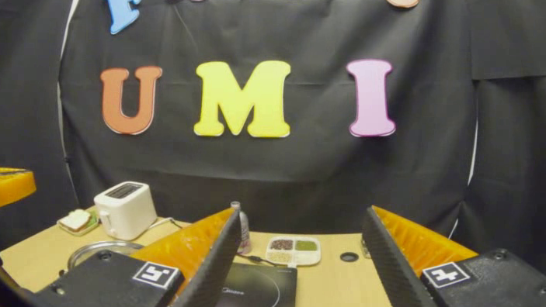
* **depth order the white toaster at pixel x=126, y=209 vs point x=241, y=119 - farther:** Point x=241, y=119.
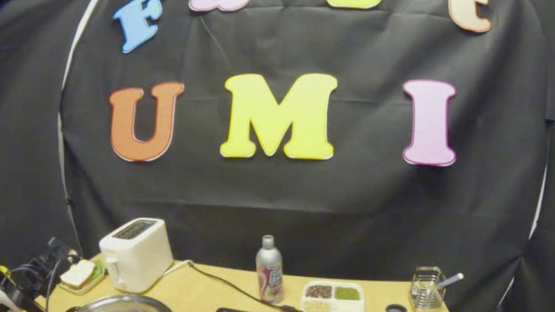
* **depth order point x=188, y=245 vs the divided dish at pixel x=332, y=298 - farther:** Point x=188, y=245.
